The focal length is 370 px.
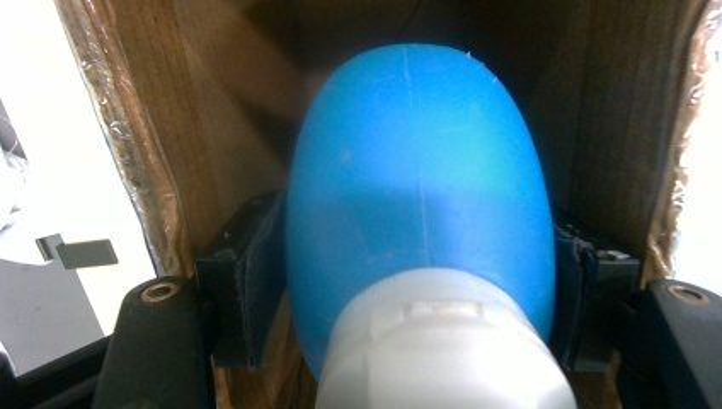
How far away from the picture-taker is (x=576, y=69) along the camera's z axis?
0.291ft

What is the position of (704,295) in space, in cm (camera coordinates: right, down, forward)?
(5.7, 1.5, 6.1)

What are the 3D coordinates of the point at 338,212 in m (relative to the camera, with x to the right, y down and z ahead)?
(-0.005, 0.001, 0.072)

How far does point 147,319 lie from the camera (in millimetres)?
60

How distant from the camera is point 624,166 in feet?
0.212

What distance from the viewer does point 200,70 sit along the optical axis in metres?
0.089

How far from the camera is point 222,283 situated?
6.8 centimetres

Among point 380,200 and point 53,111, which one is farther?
point 53,111

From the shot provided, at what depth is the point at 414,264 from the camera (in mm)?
67

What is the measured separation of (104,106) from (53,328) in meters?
1.481

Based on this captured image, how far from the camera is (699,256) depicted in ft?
0.785

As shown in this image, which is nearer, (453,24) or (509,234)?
(509,234)

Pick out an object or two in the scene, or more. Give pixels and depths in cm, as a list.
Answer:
- blue bottle (418, 205): 6.8 cm

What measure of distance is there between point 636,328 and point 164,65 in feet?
0.335

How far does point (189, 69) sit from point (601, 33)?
0.091 meters

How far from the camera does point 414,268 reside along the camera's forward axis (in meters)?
0.067

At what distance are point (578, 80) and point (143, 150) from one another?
0.095 meters

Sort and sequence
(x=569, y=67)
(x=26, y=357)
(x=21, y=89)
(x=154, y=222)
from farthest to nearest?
1. (x=26, y=357)
2. (x=21, y=89)
3. (x=569, y=67)
4. (x=154, y=222)
